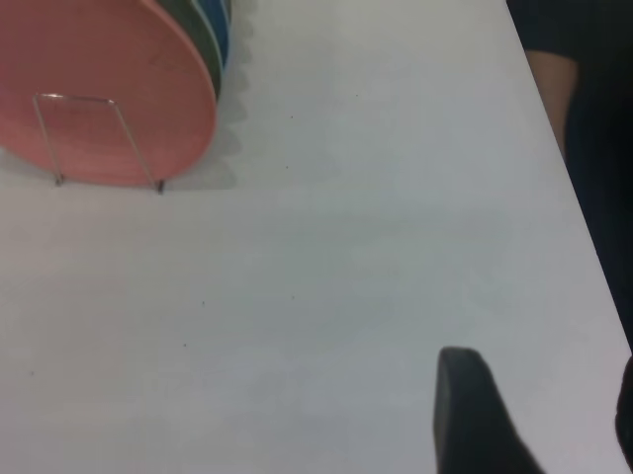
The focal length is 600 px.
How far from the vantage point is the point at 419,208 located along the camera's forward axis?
51.8 cm

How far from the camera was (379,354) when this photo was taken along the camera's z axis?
0.449m

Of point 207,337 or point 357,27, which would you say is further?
point 357,27

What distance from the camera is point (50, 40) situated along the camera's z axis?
0.419 m

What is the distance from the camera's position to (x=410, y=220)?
0.511 meters

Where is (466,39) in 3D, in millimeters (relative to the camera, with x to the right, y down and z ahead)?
(161, -212, 631)

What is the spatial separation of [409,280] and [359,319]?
5.4 cm

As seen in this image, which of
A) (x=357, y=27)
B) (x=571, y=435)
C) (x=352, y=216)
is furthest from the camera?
(x=357, y=27)

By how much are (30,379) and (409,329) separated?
0.277 metres

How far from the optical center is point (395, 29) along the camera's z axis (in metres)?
0.634

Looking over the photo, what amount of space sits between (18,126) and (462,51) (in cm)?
42.4

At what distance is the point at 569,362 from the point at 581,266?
0.287 ft

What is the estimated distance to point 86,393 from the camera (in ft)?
1.393

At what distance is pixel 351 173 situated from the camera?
0.534m

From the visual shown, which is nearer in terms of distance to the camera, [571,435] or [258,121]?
[571,435]

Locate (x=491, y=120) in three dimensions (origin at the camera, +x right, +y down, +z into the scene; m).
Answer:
(0.171, -0.115, 0.574)

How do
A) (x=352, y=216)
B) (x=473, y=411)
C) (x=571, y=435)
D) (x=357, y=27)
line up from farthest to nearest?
(x=357, y=27) > (x=352, y=216) > (x=571, y=435) > (x=473, y=411)

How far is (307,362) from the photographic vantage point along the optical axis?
0.443 metres

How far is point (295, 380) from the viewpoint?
1.430 feet

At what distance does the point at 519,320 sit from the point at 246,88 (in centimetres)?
32.6

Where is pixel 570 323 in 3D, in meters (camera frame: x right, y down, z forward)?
(0.200, 0.063, 0.469)

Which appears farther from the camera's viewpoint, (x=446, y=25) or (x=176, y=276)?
(x=446, y=25)

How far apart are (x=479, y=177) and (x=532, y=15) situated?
317mm
